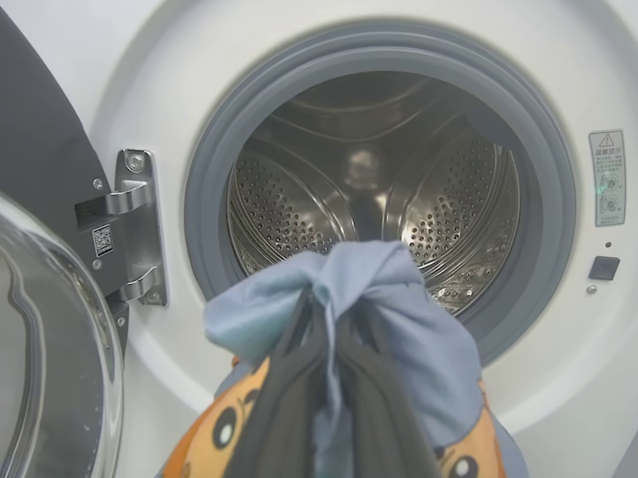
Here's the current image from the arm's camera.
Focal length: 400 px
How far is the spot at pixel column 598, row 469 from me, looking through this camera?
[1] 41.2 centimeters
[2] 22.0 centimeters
[1] 41.2 centimeters
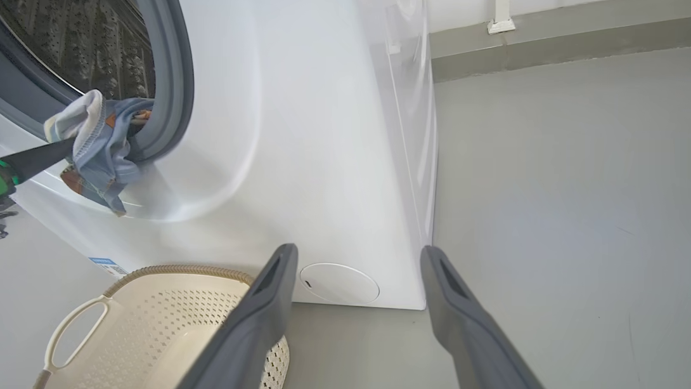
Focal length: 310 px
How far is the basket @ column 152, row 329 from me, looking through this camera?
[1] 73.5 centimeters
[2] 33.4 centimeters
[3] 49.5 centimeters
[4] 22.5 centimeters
[3] 49.5 centimeters
